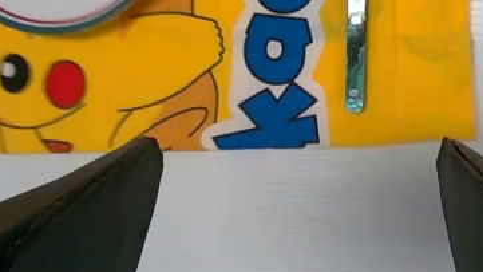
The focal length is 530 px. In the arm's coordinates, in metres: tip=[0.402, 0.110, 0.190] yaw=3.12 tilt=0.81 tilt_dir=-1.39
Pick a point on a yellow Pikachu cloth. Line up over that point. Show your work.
Yellow Pikachu cloth: pixel (183, 71)
Going straight down, the gripper lands at: (371, 91)
Gap right in the image ≈ -0.130 m
Gap up in the image ≈ 0.009 m
Image right, in the arm's axes = (cos(yaw), sin(yaw)) = (cos(3.12), sin(3.12)) = (-1.000, 0.022)
Image up, in the arm's axes = (-sin(yaw), cos(yaw)) = (-0.022, -1.000)
Move = gap right · image right + gap up · image up = -0.130 · (-1.000, 0.022) + 0.009 · (-0.022, -1.000) = (0.130, -0.012) m
Target = tip + move = (0.402, 0.110) + (0.130, -0.012) = (0.532, 0.098) m
Length of the move = √(0.130² + (-0.012)²) = 0.131 m
Lined up before the move (within 0.02 m)? 0.131 ≥ 0.02, so no
